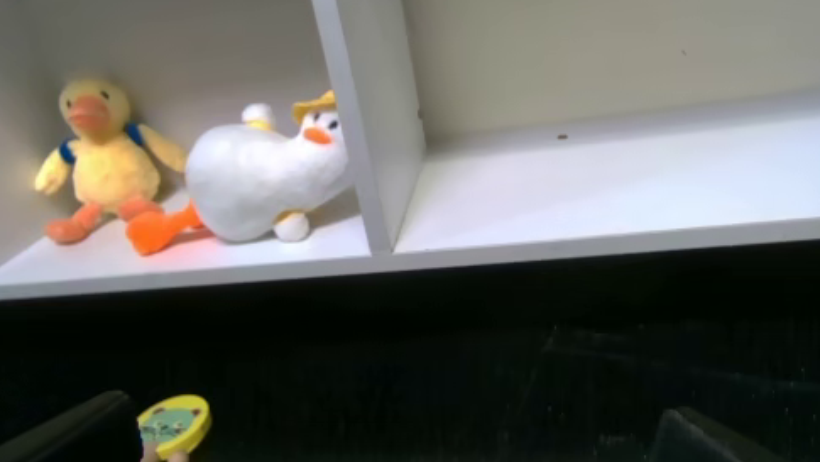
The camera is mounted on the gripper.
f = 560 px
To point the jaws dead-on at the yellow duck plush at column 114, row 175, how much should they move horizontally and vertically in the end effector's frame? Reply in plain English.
It's 237 mm to the left and 91 mm down.

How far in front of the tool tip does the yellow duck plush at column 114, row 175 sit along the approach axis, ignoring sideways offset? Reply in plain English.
332 mm or so.

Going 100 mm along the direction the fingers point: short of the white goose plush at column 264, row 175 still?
Yes

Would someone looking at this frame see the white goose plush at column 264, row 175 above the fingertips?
Yes.

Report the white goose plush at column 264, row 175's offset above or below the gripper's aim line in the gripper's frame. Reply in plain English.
The up/down offset of the white goose plush at column 264, row 175 from the tool axis, in the gripper frame, is 54 mm down.

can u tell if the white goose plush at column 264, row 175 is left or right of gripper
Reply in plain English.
That's left.

